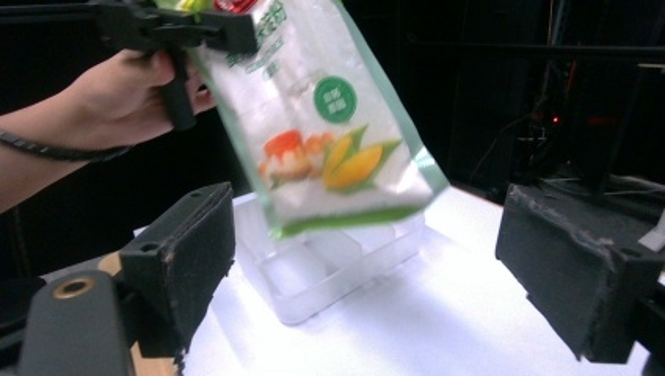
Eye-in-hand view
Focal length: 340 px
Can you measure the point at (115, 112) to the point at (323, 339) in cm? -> 29.0 centimetres
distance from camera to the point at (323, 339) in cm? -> 35.4 centimetres
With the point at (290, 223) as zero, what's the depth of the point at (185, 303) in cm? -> -16.8 centimetres
